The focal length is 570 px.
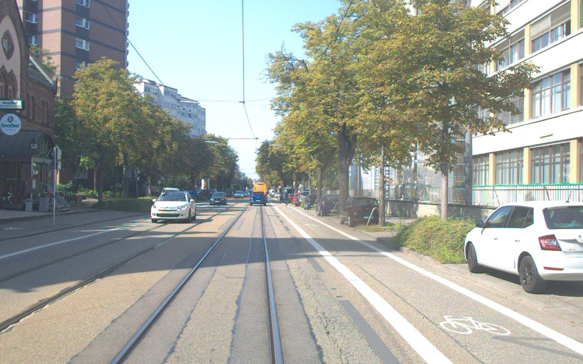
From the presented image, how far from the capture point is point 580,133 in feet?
107

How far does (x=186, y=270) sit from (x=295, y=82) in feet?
74.4

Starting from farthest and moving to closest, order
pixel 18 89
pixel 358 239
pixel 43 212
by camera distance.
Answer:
pixel 18 89 > pixel 43 212 > pixel 358 239

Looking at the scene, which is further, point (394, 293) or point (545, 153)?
point (545, 153)

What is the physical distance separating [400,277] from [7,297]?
668cm

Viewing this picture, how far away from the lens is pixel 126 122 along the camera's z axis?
39.3 meters

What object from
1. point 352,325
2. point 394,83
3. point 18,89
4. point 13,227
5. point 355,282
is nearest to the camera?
point 352,325

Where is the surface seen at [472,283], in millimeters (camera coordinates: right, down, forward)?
(3364, 1791, 10596)

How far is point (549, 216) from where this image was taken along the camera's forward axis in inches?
374

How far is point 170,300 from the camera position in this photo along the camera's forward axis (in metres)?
8.06

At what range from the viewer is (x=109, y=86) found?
4067 centimetres

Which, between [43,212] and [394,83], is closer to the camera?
[394,83]

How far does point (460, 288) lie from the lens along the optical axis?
9747mm

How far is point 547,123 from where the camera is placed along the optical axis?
1430 inches

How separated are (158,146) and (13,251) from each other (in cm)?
3547

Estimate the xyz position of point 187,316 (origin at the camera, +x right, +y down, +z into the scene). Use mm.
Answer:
(-1272, 1571, 6897)

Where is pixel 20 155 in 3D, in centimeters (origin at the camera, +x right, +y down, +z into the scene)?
(-1478, -139, 3066)

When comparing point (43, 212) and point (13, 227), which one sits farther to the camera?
point (43, 212)

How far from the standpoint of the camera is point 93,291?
860 centimetres

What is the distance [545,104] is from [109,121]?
3173cm

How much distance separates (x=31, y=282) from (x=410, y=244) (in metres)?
10.1

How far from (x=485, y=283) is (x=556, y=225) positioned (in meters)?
1.89

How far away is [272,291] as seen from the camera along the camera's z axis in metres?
8.95
